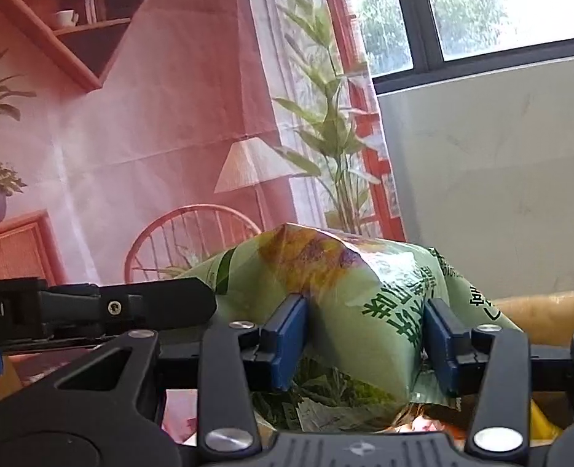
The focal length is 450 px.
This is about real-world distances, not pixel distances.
1. Quick check: how far is point column 573, row 178 from point column 7, row 61? No need to be exact. Spell it out.
sixty-nine inches
2. Point column 573, row 178 and point column 114, row 146: which is further from the camera?
point column 573, row 178
3. Tell me the distance between the camera and point column 197, row 82. No need to be exact. Spell it out.
forty-six inches
